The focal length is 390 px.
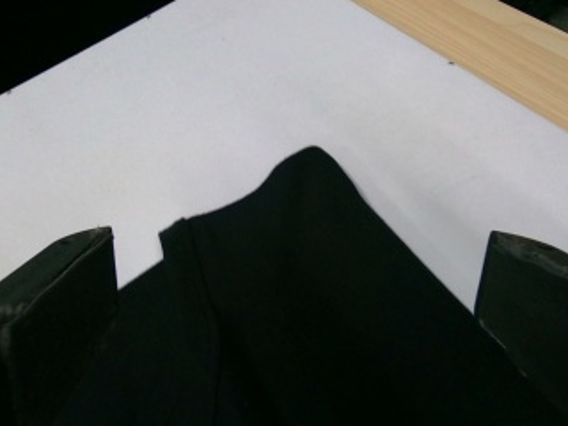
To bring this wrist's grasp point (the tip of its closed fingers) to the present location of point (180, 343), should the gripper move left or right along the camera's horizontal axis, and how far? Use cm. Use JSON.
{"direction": "left", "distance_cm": 4.9}

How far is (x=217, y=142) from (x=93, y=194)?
0.268 feet

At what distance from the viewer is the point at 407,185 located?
0.209 m

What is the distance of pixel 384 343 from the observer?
0.167 meters

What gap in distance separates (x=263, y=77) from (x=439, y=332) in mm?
188

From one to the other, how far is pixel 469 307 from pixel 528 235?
48 mm

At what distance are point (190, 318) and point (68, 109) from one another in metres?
0.189

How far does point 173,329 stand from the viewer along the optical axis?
17.8cm

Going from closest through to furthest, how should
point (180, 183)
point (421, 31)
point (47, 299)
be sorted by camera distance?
1. point (47, 299)
2. point (180, 183)
3. point (421, 31)

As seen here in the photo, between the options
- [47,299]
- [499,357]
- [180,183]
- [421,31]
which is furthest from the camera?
[421,31]

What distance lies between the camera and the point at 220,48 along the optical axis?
0.280 meters

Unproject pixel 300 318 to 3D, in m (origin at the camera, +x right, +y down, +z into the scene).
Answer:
(0.007, 0.048, 0.176)

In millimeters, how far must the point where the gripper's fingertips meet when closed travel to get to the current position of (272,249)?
84

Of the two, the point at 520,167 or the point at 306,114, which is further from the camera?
the point at 306,114

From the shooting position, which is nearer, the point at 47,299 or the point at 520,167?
the point at 47,299

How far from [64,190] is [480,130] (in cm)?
24.7

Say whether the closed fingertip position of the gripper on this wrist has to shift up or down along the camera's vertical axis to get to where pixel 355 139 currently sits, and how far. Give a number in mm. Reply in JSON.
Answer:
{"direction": "up", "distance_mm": 49}

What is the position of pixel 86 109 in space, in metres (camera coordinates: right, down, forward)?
(-0.141, -0.074, 0.265)

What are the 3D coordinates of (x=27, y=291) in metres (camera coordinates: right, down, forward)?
(-0.041, 0.013, 0.058)

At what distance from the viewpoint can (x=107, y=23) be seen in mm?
328

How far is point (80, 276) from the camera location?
0.070 m

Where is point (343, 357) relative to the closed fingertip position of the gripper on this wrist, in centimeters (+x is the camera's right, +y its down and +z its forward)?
(2.4, 5.5, 5.3)

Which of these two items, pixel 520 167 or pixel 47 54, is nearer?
pixel 520 167

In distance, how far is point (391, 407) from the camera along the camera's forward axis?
15.5 cm

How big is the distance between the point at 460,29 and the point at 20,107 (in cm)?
33.5

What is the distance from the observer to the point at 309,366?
0.165 metres

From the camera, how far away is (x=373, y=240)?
0.191 meters
